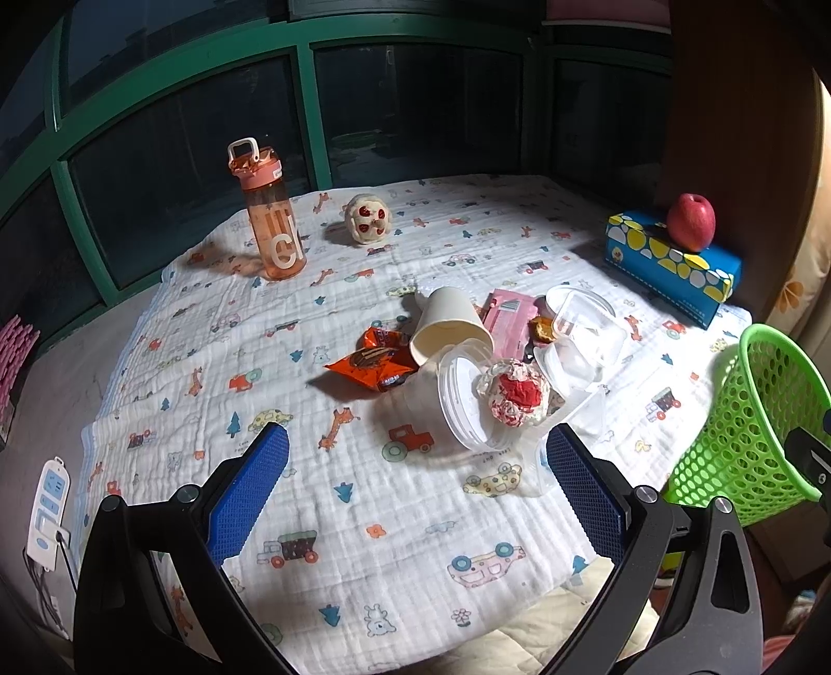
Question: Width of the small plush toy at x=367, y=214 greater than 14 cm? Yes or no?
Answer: no

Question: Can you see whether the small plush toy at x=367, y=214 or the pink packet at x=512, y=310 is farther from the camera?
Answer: small plush toy

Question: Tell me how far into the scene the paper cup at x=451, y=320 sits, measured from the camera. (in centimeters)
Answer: 28.1

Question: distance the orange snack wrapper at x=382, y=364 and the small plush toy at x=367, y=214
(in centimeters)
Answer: 31.2

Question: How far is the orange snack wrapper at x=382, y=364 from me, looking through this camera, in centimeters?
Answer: 30.2

